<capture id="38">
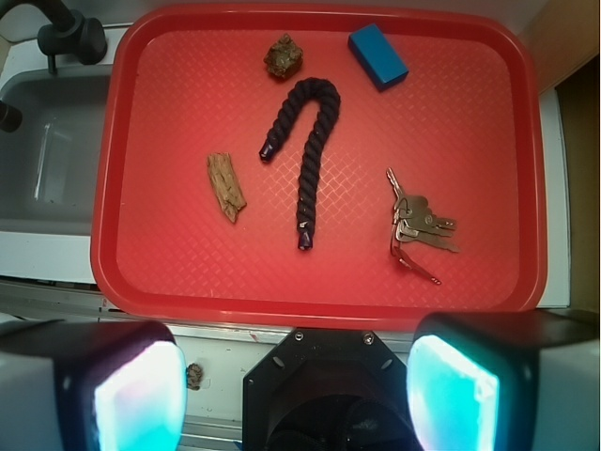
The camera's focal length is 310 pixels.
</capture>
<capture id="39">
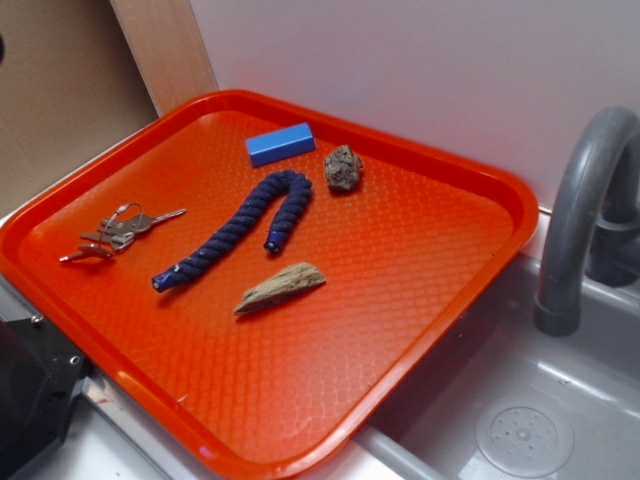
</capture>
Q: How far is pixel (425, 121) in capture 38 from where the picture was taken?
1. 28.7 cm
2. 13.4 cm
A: 1.
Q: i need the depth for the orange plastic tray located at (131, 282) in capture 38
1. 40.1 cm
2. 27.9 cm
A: 2.
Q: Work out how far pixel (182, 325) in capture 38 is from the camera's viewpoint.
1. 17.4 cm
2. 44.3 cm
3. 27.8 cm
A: 3.
